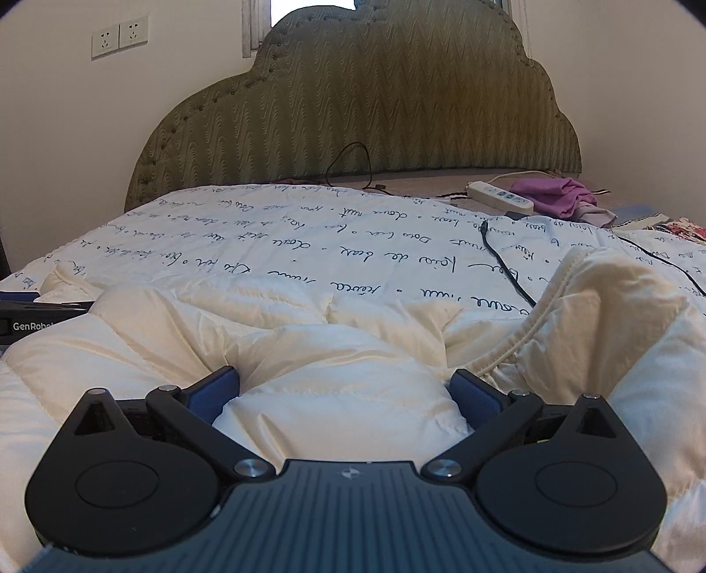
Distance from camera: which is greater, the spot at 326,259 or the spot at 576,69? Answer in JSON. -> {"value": "spot at 576,69"}
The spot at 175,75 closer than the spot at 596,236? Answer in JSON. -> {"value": false}
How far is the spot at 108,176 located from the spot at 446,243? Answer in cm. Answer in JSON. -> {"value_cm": 90.1}
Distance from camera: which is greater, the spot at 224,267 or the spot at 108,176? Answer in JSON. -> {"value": "spot at 108,176"}
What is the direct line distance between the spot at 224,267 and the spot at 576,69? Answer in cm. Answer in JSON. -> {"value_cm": 208.0}
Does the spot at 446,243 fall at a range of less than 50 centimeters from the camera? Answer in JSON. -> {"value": true}
